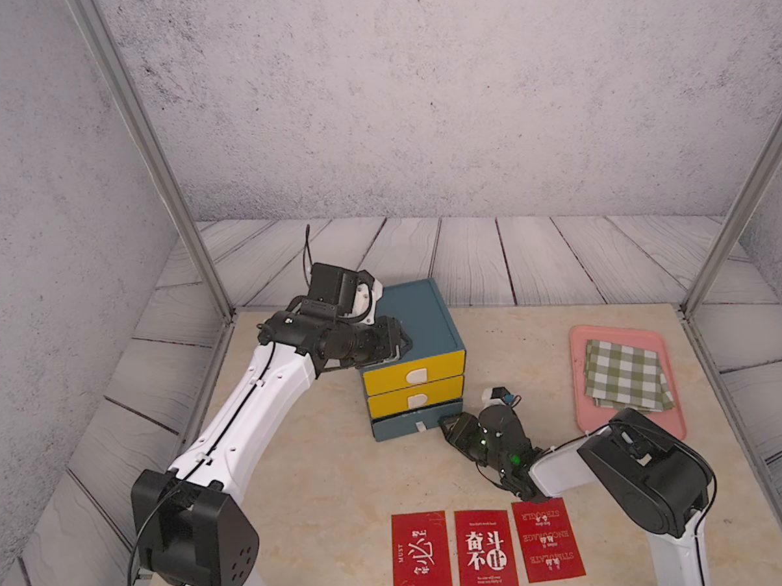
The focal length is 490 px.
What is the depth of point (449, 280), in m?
1.212
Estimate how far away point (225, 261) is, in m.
1.163
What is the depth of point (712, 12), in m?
0.789
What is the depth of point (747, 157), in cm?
97.3
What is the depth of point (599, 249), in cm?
115.4
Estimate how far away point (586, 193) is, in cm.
103.3
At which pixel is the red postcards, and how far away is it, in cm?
(548, 546), 85.6 cm
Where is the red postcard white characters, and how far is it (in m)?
(485, 553), 0.848 m
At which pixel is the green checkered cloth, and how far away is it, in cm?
(618, 377), 108.1 cm
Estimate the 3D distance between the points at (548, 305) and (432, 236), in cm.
36.5
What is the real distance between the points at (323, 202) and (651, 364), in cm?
80.9
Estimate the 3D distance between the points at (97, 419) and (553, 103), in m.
0.953
